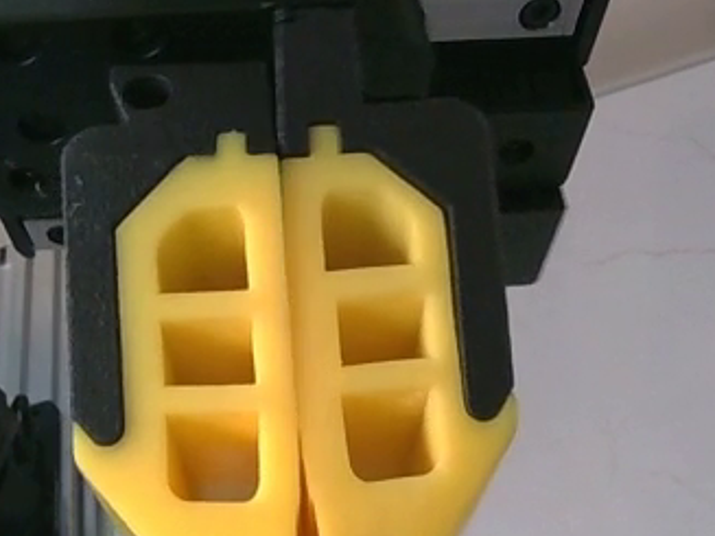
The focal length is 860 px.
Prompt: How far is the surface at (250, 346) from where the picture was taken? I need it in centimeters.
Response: 10 cm.

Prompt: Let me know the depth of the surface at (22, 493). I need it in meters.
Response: 0.57 m.

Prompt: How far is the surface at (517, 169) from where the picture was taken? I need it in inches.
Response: 6 in.

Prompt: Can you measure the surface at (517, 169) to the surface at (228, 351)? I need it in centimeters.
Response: 7 cm.

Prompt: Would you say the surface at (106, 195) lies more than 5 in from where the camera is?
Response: No.

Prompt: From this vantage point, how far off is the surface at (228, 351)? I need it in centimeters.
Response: 10 cm.

